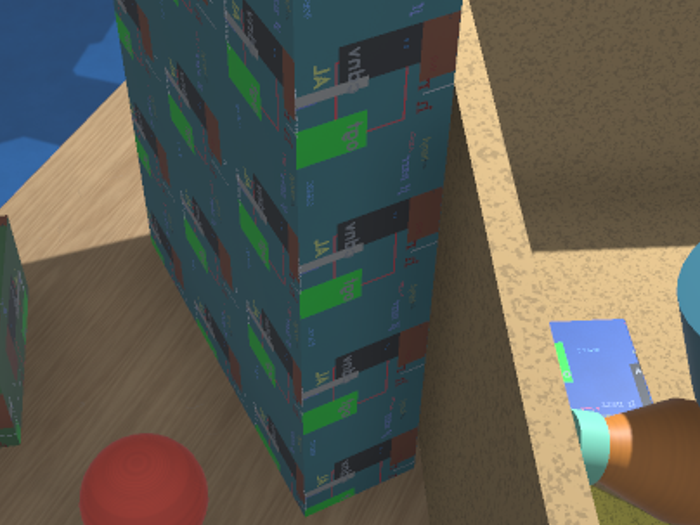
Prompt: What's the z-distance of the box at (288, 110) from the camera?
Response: 355 millimetres

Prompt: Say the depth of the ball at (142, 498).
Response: 475 millimetres

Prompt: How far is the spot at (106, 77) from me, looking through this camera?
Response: 1852 millimetres

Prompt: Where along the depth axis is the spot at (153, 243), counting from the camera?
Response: 644 millimetres

